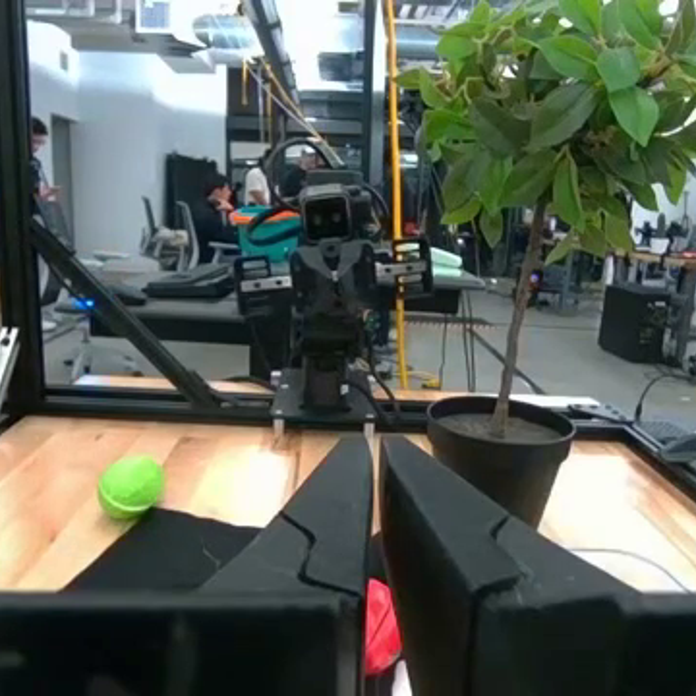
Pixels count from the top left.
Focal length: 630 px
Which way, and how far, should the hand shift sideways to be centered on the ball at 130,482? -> Left: 16.8 centimetres.
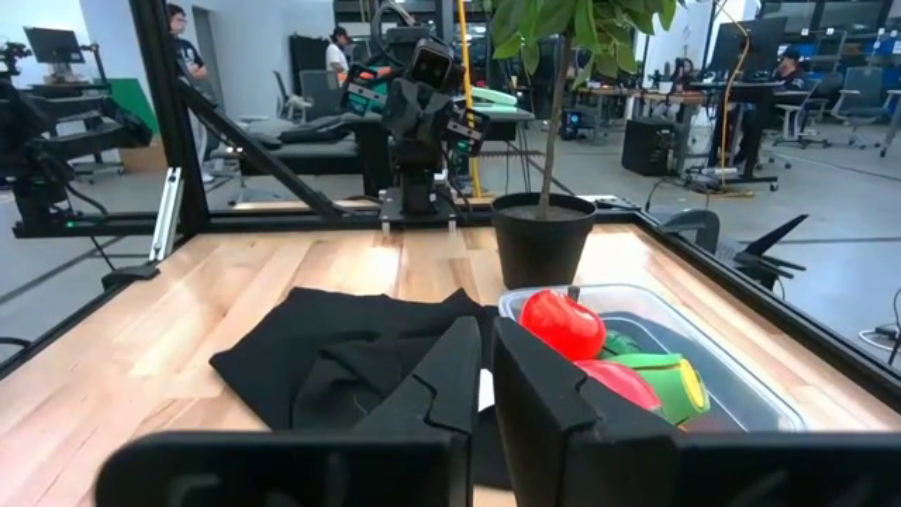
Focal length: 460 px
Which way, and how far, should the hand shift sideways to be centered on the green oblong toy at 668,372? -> Right: 11.7 centimetres.
